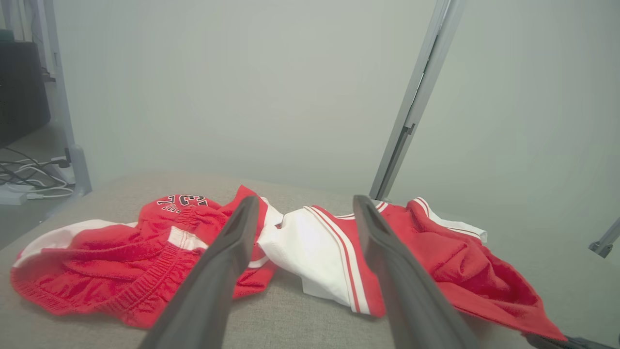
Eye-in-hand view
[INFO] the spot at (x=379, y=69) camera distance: 629 mm
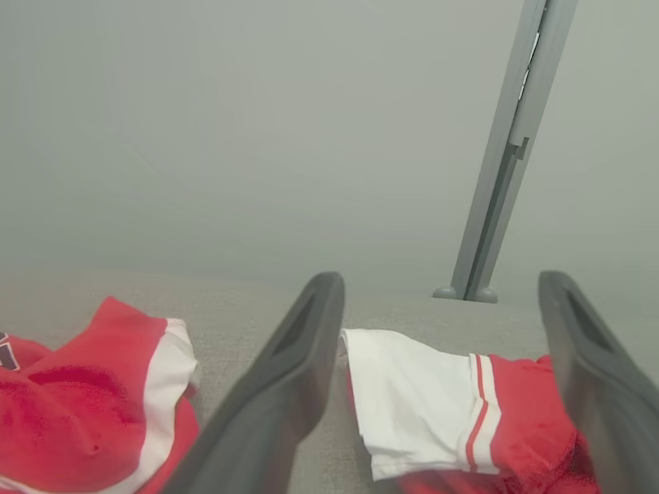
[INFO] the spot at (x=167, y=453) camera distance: 243 mm
